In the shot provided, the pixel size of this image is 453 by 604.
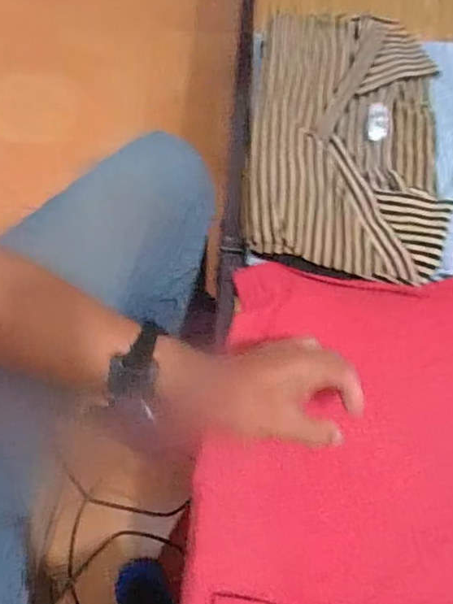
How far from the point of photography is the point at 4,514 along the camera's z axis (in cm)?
40.8

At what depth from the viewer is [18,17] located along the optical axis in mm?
1290

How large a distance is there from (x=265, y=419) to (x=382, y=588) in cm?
22.0

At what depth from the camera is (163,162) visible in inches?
19.66

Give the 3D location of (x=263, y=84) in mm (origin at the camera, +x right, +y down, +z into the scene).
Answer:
(39, -244, 571)

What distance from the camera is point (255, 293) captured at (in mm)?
500

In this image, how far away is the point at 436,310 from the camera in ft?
1.69

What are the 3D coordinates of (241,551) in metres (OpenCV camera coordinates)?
(0.013, 0.242, 0.436)

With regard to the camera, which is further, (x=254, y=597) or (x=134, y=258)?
(x=134, y=258)

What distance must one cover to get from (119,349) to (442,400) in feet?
1.16

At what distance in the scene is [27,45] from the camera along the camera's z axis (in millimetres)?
1282

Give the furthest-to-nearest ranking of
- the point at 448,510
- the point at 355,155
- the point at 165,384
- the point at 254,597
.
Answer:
1. the point at 355,155
2. the point at 448,510
3. the point at 254,597
4. the point at 165,384

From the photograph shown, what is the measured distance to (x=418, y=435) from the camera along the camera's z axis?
1.644 ft

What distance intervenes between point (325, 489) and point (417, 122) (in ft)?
1.33

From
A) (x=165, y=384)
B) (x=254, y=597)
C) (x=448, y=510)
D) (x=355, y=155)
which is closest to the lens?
(x=165, y=384)

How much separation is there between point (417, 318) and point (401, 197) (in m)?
0.12

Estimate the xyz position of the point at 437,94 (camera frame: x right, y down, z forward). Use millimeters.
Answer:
(235, -229, 578)

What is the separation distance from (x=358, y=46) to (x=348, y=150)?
0.14 meters

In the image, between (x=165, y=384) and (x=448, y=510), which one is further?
(x=448, y=510)

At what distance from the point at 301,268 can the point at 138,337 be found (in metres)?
0.22

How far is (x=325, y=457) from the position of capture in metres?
0.48

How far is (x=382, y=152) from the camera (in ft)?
1.76
